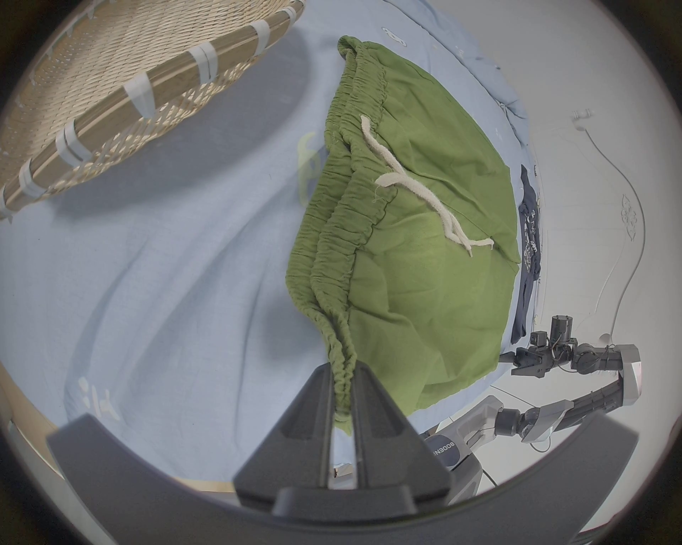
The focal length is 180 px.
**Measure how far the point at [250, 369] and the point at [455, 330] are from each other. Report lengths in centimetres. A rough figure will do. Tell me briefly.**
Straight line: 22 cm.

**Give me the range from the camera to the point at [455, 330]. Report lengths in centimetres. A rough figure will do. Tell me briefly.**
Around 20 cm.

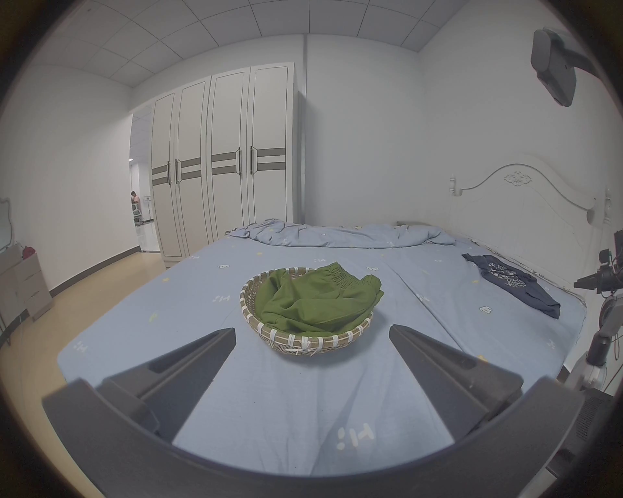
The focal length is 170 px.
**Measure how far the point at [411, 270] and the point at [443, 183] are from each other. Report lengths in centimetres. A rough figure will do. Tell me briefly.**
Straight line: 148 cm.

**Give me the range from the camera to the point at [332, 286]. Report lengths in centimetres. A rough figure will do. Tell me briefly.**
Around 39 cm.

